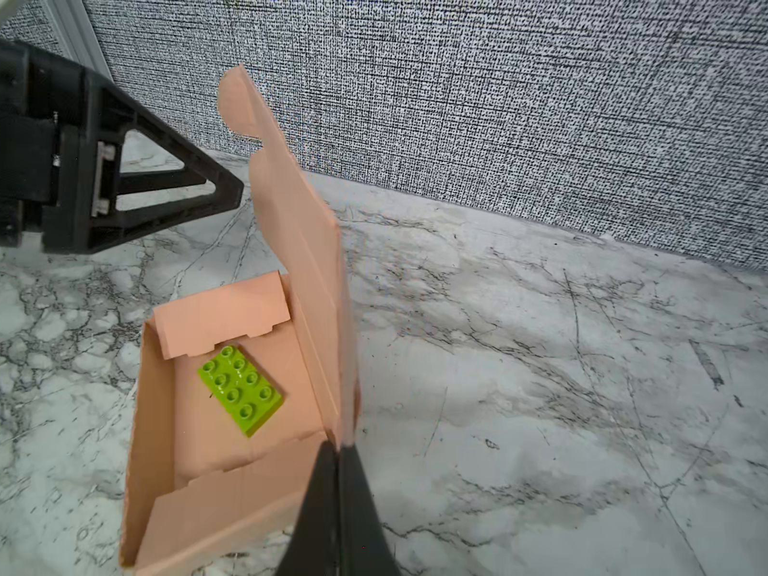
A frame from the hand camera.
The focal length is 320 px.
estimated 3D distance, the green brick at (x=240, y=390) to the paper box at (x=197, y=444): 0.040m.
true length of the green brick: 0.061m.
